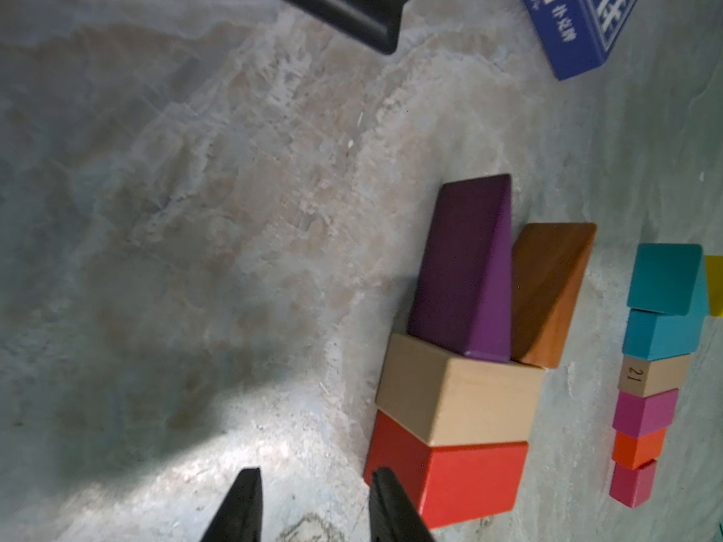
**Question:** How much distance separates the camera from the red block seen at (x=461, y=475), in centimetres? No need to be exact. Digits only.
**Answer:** 13

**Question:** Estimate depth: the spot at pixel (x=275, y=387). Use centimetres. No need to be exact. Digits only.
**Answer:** 11

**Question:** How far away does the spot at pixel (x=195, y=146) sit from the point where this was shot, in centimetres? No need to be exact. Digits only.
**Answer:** 9

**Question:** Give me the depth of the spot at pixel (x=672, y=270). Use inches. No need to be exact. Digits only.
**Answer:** 10

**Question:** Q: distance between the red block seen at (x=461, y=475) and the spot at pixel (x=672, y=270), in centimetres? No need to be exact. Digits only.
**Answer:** 20

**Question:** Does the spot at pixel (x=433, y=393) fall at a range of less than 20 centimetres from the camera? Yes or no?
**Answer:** yes

